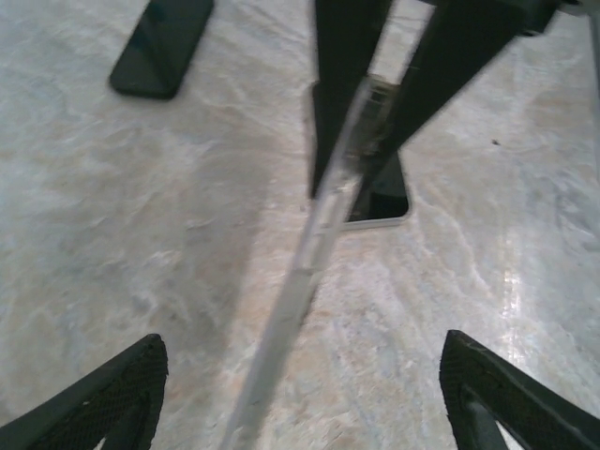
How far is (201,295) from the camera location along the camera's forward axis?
289 millimetres

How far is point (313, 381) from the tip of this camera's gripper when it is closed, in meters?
0.181

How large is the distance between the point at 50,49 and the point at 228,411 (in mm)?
429

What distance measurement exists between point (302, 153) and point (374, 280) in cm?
12.9

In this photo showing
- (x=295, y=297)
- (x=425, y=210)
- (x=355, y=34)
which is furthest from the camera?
(x=425, y=210)

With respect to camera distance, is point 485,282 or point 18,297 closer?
point 485,282

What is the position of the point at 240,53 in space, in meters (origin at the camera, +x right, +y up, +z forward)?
(-0.061, 0.179, 0.380)

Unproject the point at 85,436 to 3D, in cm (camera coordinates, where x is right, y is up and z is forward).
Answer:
(-3.6, -3.6, 6.2)

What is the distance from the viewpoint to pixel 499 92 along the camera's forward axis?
1.098 ft

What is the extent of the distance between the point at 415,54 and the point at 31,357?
1.110 feet

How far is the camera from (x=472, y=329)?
0.263 meters

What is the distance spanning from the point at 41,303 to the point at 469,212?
35.7cm

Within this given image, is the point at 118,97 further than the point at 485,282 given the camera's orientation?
Yes

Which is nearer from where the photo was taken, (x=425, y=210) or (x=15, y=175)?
(x=425, y=210)

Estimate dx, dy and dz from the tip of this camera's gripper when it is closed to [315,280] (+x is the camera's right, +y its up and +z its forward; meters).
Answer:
(0.004, 0.016, 0.018)

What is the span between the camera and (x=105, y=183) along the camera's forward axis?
0.336m

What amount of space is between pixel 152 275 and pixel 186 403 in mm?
103

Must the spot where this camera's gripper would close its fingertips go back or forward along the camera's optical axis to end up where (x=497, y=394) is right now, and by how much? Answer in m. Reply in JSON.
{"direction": "back", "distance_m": 0.026}

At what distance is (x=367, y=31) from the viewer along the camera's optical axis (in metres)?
0.091

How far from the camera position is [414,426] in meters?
0.244

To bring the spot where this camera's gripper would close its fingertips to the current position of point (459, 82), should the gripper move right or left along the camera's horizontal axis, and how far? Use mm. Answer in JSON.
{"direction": "right", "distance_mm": 39}

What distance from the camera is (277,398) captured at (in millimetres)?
257

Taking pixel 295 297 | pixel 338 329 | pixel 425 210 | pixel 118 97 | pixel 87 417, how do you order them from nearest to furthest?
1. pixel 87 417
2. pixel 295 297
3. pixel 338 329
4. pixel 425 210
5. pixel 118 97

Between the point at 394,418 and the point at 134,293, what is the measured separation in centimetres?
21.6

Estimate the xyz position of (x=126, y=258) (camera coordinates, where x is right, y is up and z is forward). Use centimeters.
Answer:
(-14.5, -2.6, 30.7)

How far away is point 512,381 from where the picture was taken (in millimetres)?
66

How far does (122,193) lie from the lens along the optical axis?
1.083ft
